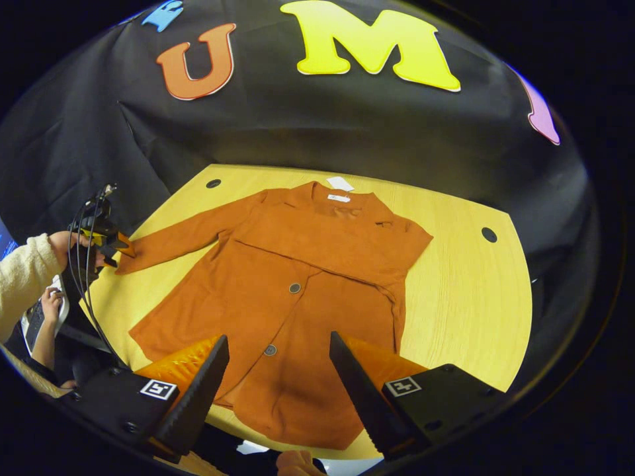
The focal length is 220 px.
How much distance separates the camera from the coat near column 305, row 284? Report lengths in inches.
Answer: About 14.4 in
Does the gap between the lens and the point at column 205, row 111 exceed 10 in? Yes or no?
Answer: Yes
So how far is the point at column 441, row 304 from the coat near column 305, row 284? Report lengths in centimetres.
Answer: About 26.2 cm
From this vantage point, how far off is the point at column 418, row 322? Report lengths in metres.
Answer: About 0.313 m
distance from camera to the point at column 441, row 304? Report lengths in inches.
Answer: About 13.1 in
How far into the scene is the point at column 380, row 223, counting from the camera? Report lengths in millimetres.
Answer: About 462 mm
